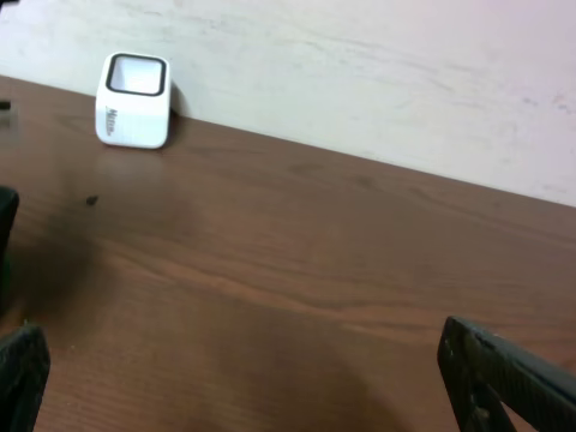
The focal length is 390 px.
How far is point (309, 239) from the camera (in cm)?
39.3
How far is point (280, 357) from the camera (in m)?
0.274
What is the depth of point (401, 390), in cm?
26.6
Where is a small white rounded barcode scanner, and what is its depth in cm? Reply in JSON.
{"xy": [135, 83], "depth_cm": 49.3}
